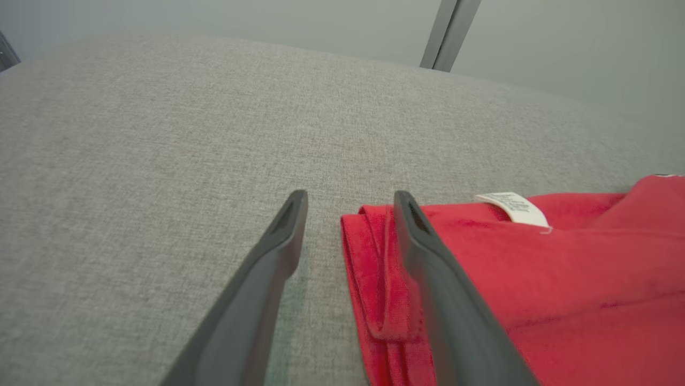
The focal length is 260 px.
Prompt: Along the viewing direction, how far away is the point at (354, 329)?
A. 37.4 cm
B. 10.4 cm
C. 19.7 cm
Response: B.

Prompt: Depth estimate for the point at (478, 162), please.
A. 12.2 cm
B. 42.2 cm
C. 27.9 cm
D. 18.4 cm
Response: D.

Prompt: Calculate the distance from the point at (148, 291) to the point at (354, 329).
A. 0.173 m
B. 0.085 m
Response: B.

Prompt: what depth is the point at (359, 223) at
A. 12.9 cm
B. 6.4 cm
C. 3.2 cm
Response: A.

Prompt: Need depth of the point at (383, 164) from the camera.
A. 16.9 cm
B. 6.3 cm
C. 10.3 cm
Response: A.

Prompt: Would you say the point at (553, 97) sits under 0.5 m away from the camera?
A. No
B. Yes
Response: B.

